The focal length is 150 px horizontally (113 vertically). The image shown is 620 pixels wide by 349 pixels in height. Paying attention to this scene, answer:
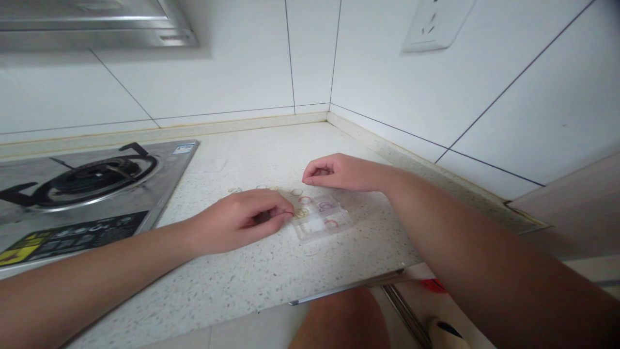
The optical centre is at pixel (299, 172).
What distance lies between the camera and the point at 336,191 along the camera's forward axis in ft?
0.883

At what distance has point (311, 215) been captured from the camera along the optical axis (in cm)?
22.8

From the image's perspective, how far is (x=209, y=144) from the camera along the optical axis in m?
0.464

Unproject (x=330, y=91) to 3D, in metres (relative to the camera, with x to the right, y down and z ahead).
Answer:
(0.107, -0.377, 0.529)

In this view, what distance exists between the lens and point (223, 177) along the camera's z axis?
32.2cm

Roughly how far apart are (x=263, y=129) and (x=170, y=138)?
0.313m

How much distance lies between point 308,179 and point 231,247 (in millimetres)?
145

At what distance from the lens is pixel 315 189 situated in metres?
0.277

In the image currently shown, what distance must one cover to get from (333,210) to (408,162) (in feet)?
0.656

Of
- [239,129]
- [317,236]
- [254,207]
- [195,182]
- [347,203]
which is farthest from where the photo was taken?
[239,129]

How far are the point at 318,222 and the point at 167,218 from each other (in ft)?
0.784

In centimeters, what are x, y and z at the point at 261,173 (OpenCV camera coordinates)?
(-8.3, 0.4, 32.5)

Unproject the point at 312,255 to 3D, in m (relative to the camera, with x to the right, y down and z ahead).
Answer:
(0.016, 0.132, 0.183)

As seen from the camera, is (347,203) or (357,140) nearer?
(347,203)

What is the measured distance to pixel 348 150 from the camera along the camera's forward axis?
15.35 inches

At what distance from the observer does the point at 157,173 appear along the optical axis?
330 mm

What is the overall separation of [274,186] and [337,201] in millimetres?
120

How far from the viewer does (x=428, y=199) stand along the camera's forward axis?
0.534 ft

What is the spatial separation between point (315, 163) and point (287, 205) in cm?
9.9

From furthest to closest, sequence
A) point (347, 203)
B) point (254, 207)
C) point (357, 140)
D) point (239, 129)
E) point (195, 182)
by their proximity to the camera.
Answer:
point (239, 129) > point (357, 140) > point (195, 182) > point (347, 203) > point (254, 207)

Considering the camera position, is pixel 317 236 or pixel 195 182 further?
pixel 195 182

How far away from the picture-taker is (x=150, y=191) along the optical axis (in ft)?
0.946
